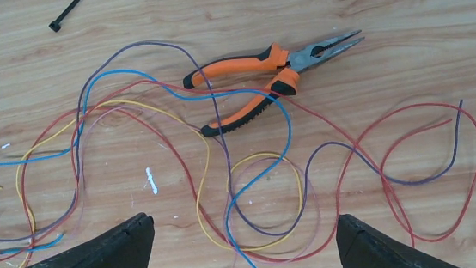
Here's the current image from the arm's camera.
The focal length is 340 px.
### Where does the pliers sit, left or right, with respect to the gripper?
Right

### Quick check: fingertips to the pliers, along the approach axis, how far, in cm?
18.1 cm

